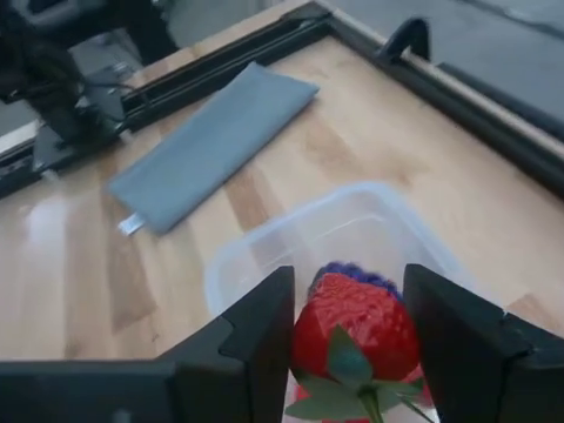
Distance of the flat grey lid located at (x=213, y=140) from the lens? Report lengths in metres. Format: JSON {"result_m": 0.435}
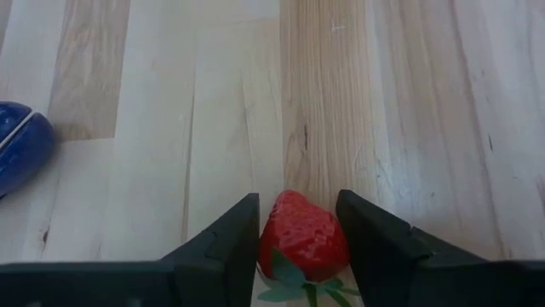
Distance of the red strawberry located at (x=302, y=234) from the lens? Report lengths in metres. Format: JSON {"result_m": 0.085}
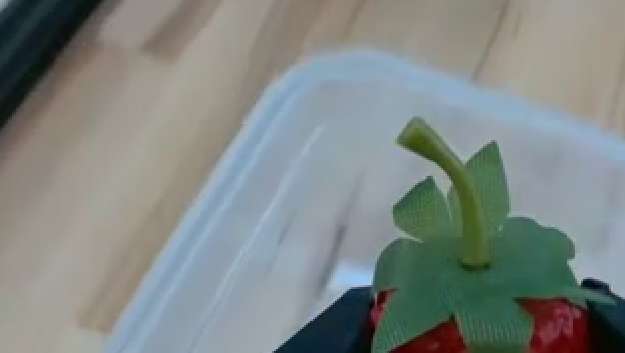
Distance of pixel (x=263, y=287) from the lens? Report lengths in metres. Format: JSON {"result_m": 0.240}
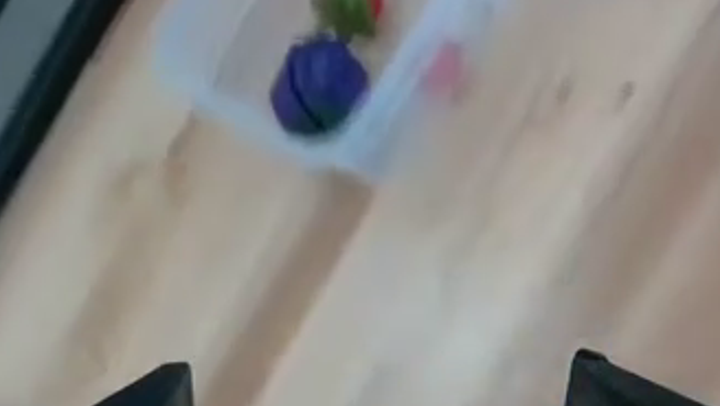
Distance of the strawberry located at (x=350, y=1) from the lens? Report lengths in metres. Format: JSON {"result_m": 0.361}
